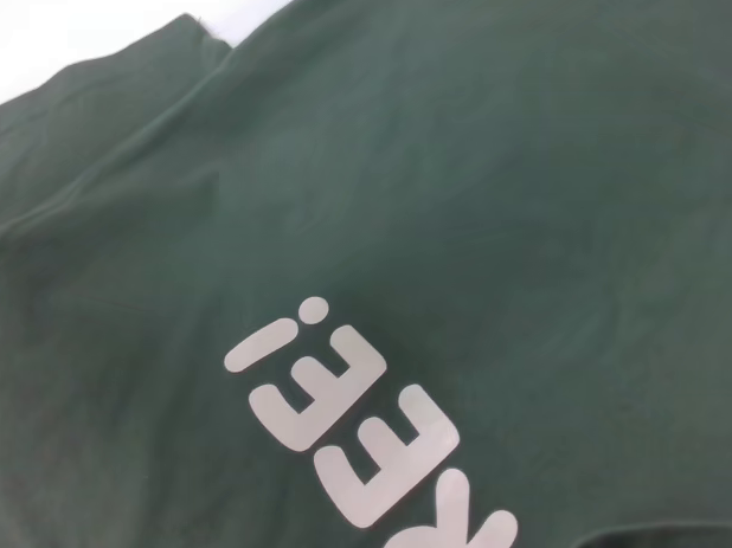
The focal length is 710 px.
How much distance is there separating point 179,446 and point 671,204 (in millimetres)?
234

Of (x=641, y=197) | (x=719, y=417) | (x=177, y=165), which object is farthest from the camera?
(x=177, y=165)

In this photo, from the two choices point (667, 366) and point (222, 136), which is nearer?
point (667, 366)

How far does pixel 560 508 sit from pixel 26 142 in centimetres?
34.7

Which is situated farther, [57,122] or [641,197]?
[57,122]

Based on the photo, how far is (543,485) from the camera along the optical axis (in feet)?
0.860

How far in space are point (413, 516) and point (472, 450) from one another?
0.108 ft

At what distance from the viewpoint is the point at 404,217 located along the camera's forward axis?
1.112ft

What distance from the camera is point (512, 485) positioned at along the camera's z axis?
0.264m

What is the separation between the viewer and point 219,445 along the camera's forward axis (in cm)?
29.6

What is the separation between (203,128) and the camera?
38.9 cm

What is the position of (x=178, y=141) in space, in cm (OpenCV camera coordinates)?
(-10.0, -7.1, 38.7)

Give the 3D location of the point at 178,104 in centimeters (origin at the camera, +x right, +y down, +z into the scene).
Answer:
(-10.2, -9.2, 39.4)

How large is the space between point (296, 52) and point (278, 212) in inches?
4.36

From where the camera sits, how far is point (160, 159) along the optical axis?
38.3 cm

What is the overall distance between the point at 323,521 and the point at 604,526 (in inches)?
3.98

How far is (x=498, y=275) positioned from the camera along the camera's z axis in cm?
31.2

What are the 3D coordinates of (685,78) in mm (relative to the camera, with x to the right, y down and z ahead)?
(155, -95, 350)

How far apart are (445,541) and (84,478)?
0.151 m

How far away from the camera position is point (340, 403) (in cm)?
29.5

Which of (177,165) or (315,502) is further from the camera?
(177,165)

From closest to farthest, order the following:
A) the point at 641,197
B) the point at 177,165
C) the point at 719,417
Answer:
the point at 719,417
the point at 641,197
the point at 177,165

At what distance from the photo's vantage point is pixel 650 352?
0.922 feet
